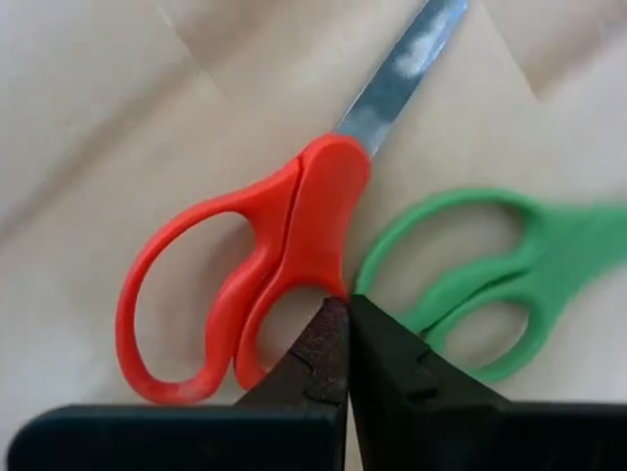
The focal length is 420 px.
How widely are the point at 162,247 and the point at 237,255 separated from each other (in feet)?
0.059

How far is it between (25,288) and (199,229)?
0.045 meters

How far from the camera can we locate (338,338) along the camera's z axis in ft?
0.262

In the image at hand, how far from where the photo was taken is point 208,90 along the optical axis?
98 millimetres

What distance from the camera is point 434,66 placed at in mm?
103

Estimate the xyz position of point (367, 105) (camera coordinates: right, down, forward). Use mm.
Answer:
(13, -31, 102)

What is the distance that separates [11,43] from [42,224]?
40 mm

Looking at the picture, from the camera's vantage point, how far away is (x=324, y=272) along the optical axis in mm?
103

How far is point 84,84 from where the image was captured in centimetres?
9.4

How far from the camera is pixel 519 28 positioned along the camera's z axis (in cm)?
10.4

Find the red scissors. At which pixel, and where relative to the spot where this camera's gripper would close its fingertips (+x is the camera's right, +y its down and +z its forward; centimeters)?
[242, 295], offset (-2.4, -0.6, -1.0)

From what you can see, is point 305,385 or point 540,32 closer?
point 305,385

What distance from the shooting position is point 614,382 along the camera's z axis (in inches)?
5.10

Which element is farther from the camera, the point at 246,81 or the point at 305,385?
the point at 246,81

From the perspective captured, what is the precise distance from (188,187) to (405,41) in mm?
62

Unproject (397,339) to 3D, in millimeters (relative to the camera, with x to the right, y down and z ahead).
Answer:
(16, 19, 79)

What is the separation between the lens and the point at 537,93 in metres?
0.108

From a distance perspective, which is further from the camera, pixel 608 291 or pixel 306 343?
pixel 608 291
